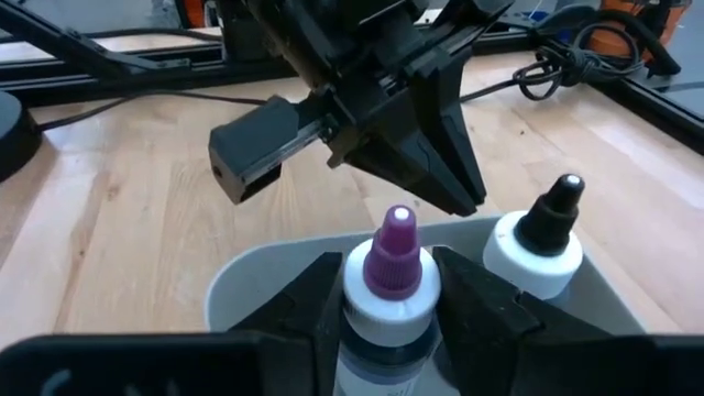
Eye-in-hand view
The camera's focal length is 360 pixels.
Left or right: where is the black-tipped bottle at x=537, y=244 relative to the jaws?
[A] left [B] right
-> [B] right
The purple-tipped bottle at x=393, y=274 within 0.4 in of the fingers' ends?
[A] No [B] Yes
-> [A] No
